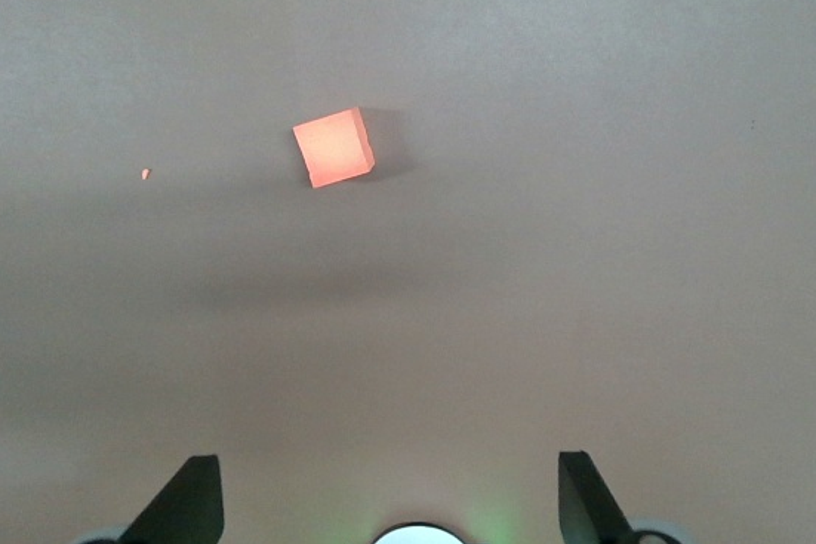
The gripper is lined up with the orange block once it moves 7.7 cm left and 11.9 cm up.
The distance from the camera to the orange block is 55.3 cm.
